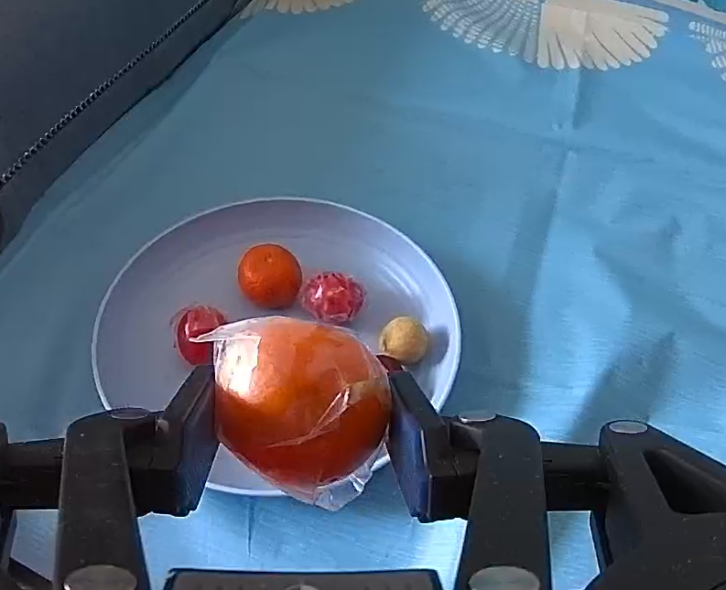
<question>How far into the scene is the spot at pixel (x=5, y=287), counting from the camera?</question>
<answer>38.4 centimetres.</answer>
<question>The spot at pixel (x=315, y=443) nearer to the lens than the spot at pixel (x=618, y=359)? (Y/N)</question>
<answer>Y.</answer>
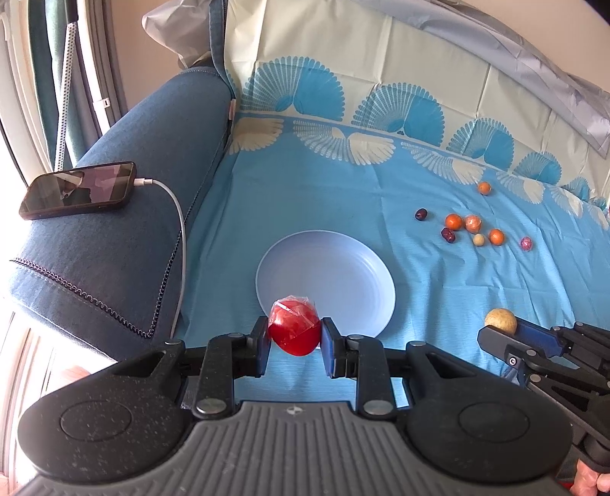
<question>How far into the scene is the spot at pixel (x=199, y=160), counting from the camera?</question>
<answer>46.2 centimetres.</answer>
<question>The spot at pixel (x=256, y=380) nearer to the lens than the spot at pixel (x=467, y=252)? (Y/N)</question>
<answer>Y.</answer>
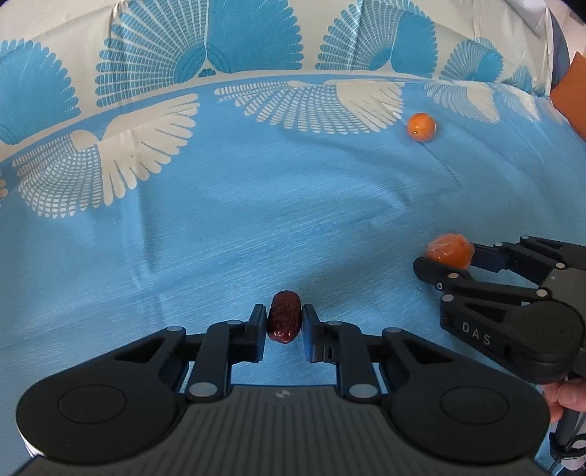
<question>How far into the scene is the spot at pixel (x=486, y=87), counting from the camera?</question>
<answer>41.0 centimetres.</answer>
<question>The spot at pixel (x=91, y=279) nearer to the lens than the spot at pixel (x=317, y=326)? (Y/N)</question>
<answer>N.</answer>
